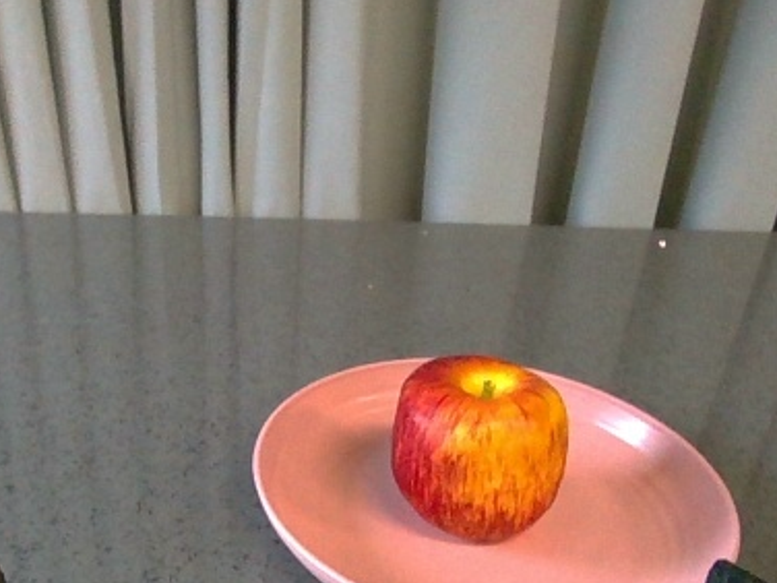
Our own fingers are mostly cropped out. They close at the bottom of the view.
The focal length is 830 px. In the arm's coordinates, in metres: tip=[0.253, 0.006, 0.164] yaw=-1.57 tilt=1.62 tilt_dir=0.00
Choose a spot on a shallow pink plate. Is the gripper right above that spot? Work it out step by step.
Shallow pink plate: at (631, 575)
Going straight down, the gripper lands: below the image
Error right in the image: about 0.138 m
Error up in the image: about 0.173 m
Image right, in the arm's axes = (cos(yaw), sin(yaw)) = (cos(-1.57), sin(-1.57)) = (0.001, -1.000)
Image up, in the arm's axes = (-sin(yaw), cos(yaw)) = (1.000, 0.001)
Move = error right * image right + error up * image up = 0.138 * (0.001, -1.000) + 0.173 * (1.000, 0.001) = (0.173, -0.138) m
New position = tip + move = (0.253, 0.006) + (0.173, -0.138) = (0.426, -0.132) m
Length of the move = sqrt(0.173^2 + (-0.138)^2) = 0.221 m
Lined up (within 0.02 m)? 0.221 >= 0.02, so no
